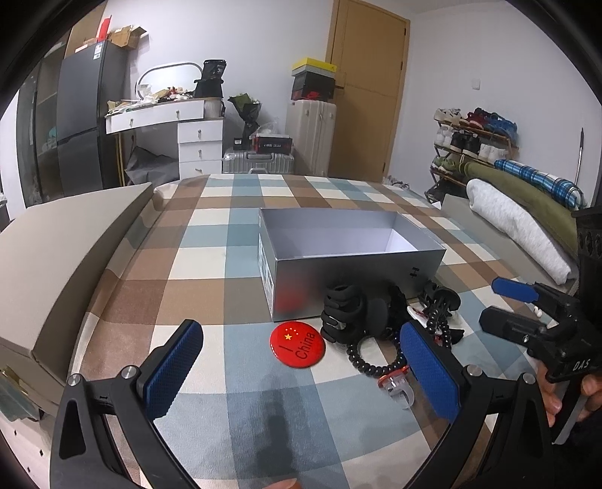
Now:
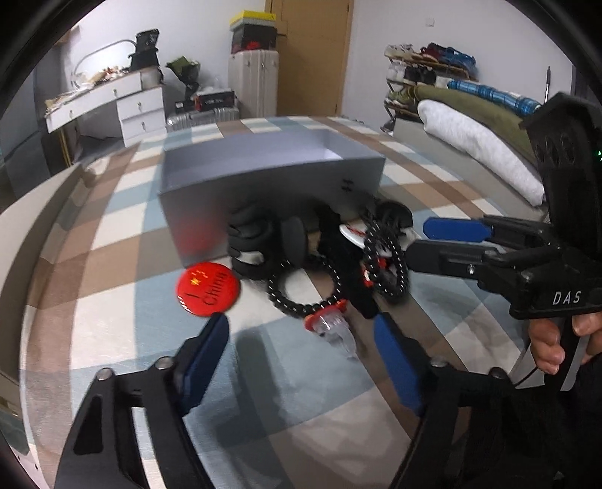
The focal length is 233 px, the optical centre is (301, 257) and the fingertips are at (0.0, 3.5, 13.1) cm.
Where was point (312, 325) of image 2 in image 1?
[382, 383]
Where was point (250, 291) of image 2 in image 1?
[332, 350]
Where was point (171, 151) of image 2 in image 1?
[264, 209]
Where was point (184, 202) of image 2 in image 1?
[291, 271]
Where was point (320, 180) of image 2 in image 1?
[395, 266]
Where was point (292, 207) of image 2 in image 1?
[372, 286]
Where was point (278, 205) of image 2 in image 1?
[362, 283]
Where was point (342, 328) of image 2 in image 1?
[405, 386]
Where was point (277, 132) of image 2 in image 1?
[350, 205]
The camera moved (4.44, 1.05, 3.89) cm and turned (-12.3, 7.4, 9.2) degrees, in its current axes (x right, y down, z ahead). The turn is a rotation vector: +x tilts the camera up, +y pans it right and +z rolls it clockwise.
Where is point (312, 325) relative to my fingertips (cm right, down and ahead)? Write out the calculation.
Match in image 1: (382, 383)
Lens distortion: too large to triangulate
Depth ≈ 12.6 cm
Right of the camera = (x − centre x) × depth ÷ focal length = (312 − 301) × 12.6 ÷ 233 = 0.6 cm
Down from the camera = (y − centre y) × depth ÷ focal length = (325 − 257) × 12.6 ÷ 233 = 3.7 cm
From the fingertips = (right, down, depth) − fingertips = (0.6, 3.7, 12.6) − (0.0, 3.5, 13.1) = (0.6, 0.2, -0.5) cm
Between the fingers? yes
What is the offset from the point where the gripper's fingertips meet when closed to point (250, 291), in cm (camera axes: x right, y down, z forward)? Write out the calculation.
Match in image 1: (332, 350)
Lens distortion: too large to triangulate
Depth ≈ 15.1 cm
Right of the camera = (x − centre x) × depth ÷ focal length = (250 − 301) × 15.1 ÷ 233 = -3.3 cm
Down from the camera = (y − centre y) × depth ÷ focal length = (291 − 257) × 15.1 ÷ 233 = 2.2 cm
From the fingertips = (right, down, depth) − fingertips = (-3.3, 2.2, 15.1) − (0.0, 3.5, 13.1) = (-3.3, -1.3, 2.0) cm
Between the fingers? no
